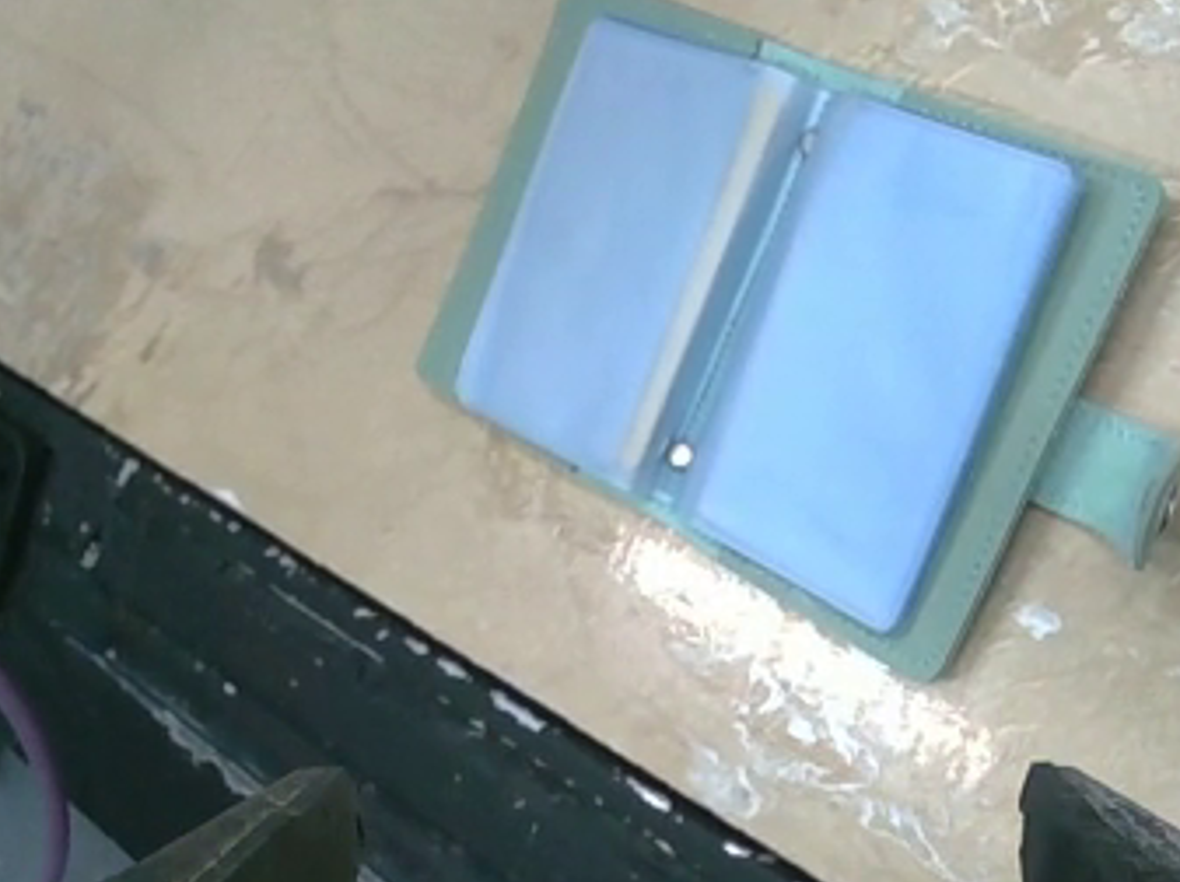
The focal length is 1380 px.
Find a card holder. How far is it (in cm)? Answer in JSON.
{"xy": [793, 299], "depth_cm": 28.1}
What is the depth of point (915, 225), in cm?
26.2
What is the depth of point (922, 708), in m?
0.282
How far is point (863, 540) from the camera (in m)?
0.274
